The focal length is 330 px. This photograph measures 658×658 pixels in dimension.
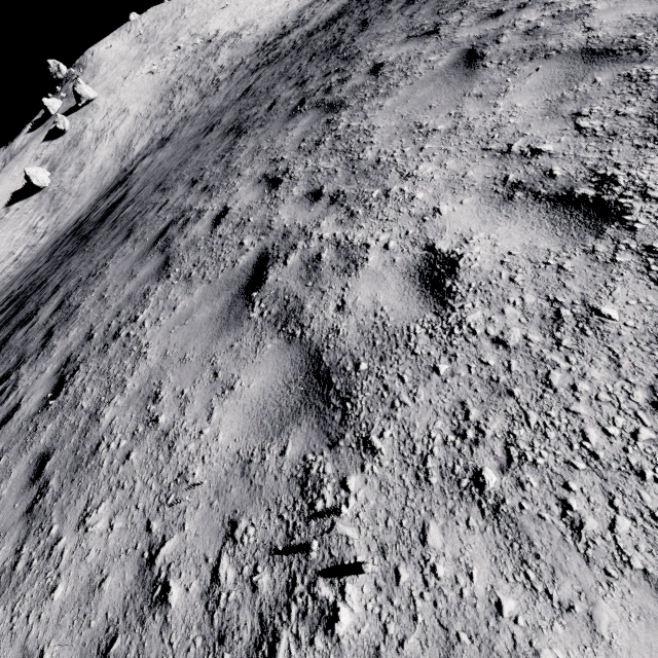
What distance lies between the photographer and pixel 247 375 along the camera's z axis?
2.65 meters

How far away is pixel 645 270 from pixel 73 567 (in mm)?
4040

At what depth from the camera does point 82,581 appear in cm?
218

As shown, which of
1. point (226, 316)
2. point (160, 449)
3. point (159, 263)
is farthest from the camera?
point (159, 263)

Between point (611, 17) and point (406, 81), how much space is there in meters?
2.40

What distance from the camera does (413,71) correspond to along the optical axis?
510 centimetres

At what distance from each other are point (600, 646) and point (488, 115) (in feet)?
13.3

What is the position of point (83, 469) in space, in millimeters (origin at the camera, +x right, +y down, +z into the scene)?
(-2143, 1226, 2875)

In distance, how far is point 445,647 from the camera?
125cm

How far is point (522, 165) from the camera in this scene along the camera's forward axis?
8.97 feet

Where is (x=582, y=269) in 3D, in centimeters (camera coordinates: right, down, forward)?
(150, -35, 195)

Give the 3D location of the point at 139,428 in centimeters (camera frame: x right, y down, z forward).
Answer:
(-166, 87, 287)

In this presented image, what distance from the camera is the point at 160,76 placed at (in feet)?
138

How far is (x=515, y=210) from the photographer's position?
8.07 ft

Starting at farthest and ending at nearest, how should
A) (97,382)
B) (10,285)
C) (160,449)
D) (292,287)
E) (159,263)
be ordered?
(10,285)
(159,263)
(97,382)
(292,287)
(160,449)

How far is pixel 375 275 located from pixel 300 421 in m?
1.30

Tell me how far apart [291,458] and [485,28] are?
6.36 metres

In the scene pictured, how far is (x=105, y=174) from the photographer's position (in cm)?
3069

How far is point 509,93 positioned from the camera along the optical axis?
3.47m

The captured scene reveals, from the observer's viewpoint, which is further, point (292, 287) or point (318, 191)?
point (318, 191)

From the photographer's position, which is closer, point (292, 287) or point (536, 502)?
point (536, 502)

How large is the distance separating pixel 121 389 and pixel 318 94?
707cm

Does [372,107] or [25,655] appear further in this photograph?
[372,107]
